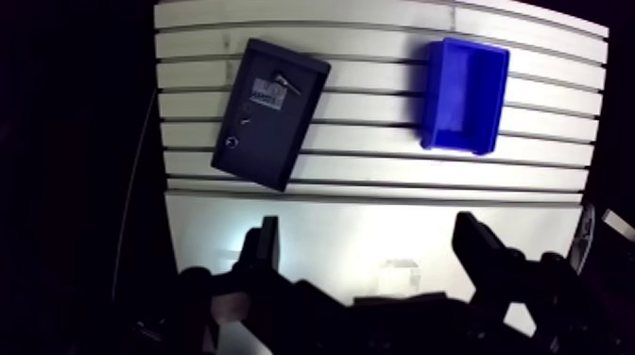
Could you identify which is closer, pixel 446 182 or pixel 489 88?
pixel 489 88

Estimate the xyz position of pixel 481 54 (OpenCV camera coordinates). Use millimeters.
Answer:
(274, -196, 487)

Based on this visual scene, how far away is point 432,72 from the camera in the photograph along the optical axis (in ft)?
1.617

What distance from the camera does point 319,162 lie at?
1.899 feet

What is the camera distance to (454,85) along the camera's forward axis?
51.7cm

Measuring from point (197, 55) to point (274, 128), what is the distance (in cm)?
17.2

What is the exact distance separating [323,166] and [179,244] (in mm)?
303

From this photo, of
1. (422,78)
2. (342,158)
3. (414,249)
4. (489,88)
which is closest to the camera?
(489,88)

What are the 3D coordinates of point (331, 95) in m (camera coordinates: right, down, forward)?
(0.041, -0.129, 0.538)

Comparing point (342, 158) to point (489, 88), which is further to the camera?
point (342, 158)

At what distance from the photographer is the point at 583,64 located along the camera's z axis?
1.558ft

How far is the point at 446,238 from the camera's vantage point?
600mm

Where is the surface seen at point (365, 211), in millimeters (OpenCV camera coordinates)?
(101, 51, 592)

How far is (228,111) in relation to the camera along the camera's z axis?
20.90 inches

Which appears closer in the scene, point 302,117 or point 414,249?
point 302,117

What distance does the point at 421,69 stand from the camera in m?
0.514

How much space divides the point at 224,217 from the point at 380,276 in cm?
29.7

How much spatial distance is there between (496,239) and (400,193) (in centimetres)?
46.0

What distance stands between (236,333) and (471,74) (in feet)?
2.198

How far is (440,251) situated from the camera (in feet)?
2.000

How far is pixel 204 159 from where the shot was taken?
590 mm

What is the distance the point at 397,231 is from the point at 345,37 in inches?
12.96

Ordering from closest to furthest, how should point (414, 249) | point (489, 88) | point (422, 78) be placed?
point (489, 88) → point (422, 78) → point (414, 249)
